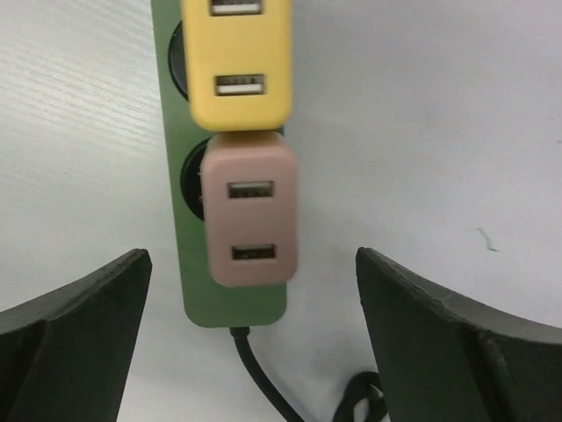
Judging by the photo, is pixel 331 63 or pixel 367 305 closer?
pixel 367 305

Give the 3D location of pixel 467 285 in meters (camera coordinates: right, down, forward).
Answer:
(0.098, 0.039, 0.207)

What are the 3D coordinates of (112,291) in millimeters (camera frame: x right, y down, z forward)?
(-50, 24, 108)

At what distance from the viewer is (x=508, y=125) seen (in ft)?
0.599

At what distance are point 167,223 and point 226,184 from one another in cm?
9.1

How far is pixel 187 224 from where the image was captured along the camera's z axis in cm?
15.1

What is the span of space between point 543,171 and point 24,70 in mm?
243

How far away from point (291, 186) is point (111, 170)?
10.7 cm

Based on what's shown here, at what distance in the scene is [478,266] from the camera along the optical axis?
0.669ft

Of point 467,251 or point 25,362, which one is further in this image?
point 467,251

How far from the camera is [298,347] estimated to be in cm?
20.9

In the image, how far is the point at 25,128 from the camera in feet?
0.531

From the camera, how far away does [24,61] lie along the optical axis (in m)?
0.154

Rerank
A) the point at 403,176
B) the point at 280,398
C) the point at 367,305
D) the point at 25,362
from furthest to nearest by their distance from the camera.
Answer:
the point at 280,398, the point at 403,176, the point at 367,305, the point at 25,362

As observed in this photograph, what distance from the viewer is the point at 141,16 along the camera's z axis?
154 mm

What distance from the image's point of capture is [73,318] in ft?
0.277

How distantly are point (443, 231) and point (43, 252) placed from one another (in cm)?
20.0
